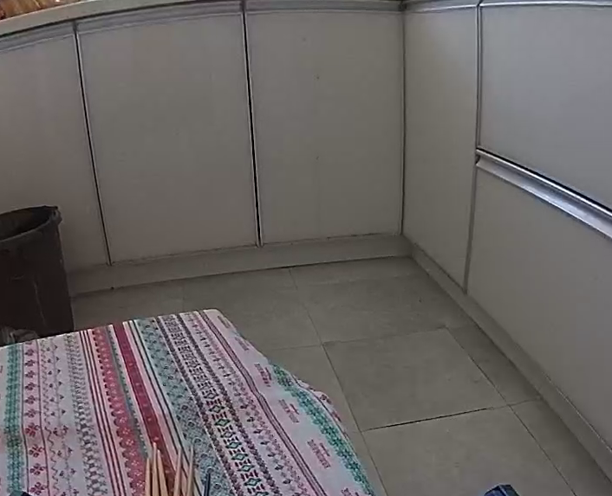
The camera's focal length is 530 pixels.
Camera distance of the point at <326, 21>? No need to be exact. Maybe 4 feet.
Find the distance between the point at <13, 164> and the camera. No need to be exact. I'd say 4 feet.
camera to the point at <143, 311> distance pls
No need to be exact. It's 4 feet away.
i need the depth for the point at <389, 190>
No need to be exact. 5 feet.
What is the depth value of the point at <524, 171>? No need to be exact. Its depth is about 3 feet.
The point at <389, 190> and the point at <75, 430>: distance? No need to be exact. Around 4 feet.
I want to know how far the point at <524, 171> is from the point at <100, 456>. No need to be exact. Best guess: 3 feet.
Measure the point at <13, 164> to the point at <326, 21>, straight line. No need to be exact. I'd say 3 feet.
